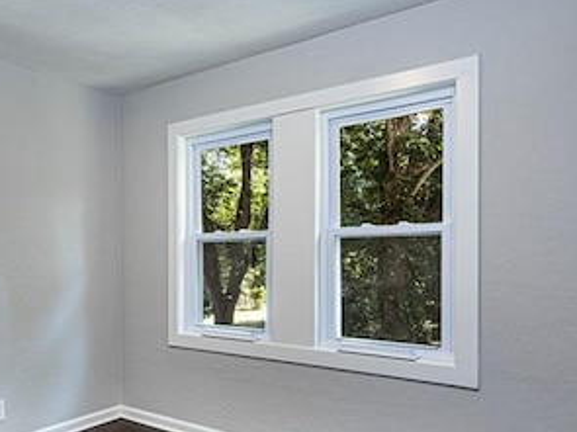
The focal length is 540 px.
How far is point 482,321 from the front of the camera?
2800 millimetres

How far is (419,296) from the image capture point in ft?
10.0

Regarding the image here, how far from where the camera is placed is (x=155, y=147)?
3846 mm

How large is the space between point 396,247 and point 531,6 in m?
1.23

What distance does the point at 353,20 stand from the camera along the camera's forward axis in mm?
3092

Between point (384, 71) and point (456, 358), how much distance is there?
1.50 m

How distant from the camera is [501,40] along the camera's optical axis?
2860 mm

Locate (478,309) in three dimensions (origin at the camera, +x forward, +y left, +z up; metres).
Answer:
(2.81, -0.86, -0.46)

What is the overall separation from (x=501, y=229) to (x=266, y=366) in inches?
57.7

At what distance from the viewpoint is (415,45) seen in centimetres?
302

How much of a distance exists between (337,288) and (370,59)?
1255 mm

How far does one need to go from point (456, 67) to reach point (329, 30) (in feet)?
2.28

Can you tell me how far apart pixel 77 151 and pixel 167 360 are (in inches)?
64.0

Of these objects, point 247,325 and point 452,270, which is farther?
point 247,325

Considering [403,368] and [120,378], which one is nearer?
[403,368]

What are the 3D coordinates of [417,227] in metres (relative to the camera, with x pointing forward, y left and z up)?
(3.05, -0.63, -0.07)

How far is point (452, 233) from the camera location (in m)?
2.95

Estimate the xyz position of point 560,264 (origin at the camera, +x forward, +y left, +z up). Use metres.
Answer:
(2.69, -1.13, -0.23)

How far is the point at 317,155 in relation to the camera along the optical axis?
3264mm

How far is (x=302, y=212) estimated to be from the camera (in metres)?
3.28

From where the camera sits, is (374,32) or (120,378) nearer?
(374,32)
